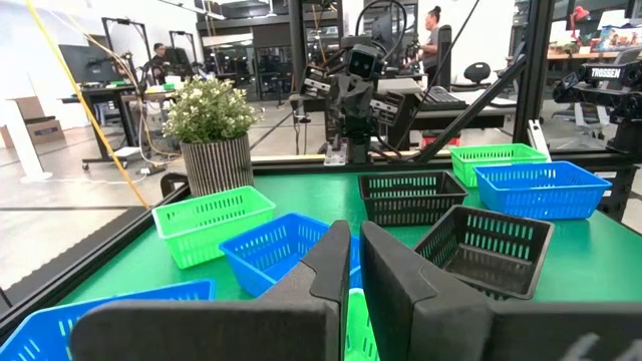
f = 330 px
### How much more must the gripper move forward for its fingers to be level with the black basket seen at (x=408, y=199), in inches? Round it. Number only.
13

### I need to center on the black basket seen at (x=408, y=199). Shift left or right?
right

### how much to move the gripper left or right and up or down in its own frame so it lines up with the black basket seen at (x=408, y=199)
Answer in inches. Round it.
right: 4 / down: 5

